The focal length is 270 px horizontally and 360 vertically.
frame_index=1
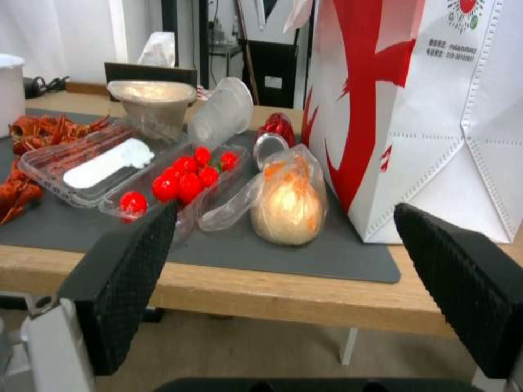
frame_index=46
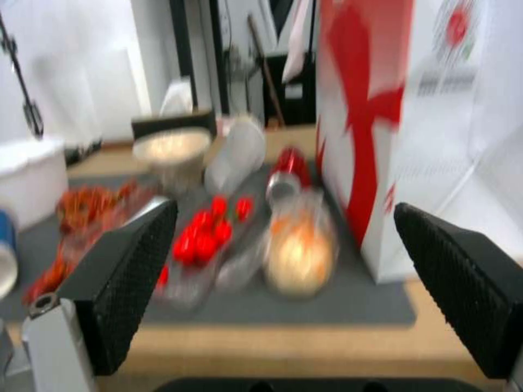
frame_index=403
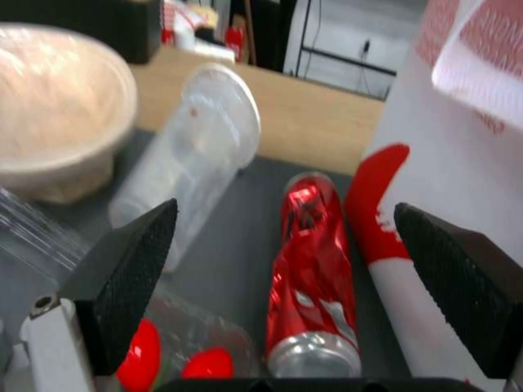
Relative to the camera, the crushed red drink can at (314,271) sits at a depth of 18.3 cm.
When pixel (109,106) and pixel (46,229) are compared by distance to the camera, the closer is pixel (46,229).
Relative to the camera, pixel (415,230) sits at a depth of 10.5 cm.
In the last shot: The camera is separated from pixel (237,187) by 29.3 cm.
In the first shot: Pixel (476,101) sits 26.2 cm from the camera.
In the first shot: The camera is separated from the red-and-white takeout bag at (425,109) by 25.3 cm.
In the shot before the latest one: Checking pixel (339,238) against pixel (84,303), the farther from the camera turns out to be pixel (339,238).
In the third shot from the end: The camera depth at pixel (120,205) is 28.3 cm.
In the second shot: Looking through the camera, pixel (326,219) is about 29.8 cm away.
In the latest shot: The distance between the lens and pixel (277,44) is 240.7 cm.
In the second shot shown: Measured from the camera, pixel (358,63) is 28.1 cm away.
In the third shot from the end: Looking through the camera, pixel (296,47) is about 252.5 cm away.
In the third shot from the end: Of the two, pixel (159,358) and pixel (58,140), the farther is pixel (159,358).
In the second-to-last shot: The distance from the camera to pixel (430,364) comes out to 22.1 cm.
